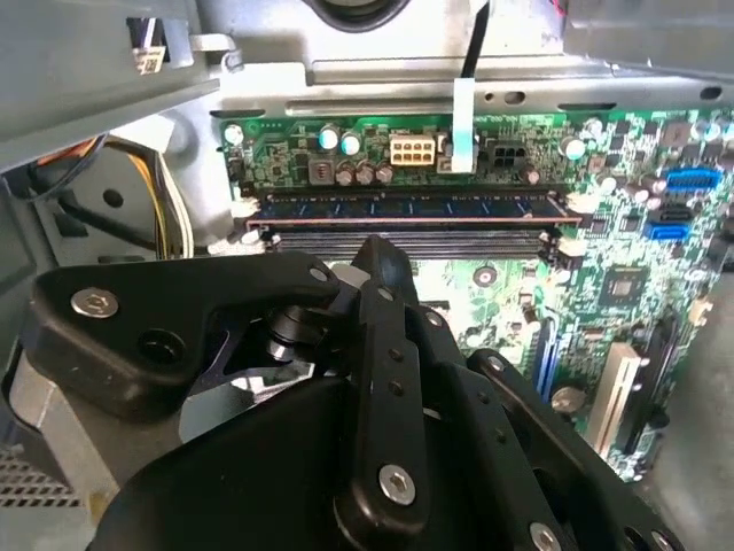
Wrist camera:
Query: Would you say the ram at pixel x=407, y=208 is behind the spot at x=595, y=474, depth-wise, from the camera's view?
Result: yes
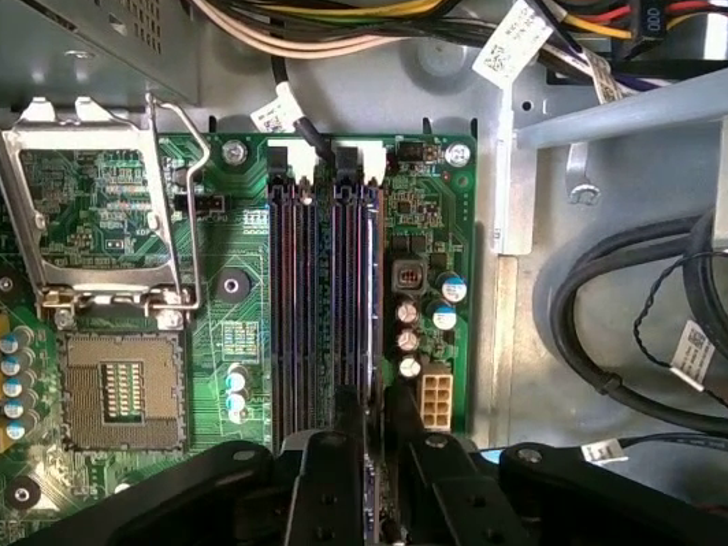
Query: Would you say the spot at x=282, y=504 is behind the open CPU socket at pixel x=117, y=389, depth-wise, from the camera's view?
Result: no
